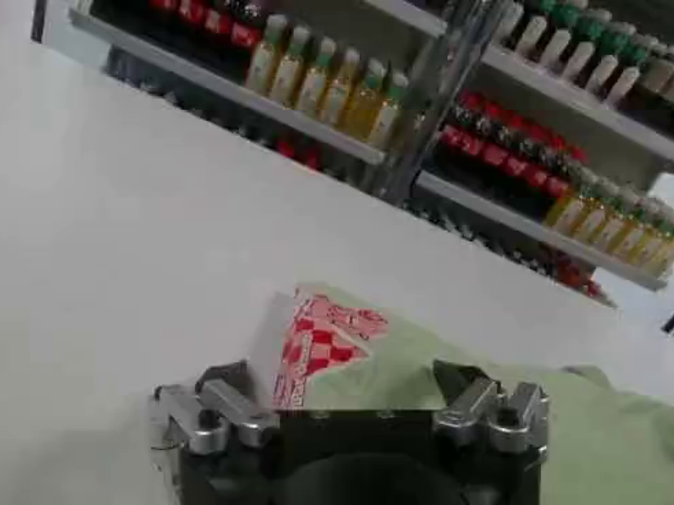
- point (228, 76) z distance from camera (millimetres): 1188
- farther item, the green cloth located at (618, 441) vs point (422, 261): point (422, 261)
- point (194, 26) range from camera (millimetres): 1157
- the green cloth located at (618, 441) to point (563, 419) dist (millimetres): 46
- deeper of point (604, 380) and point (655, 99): point (655, 99)
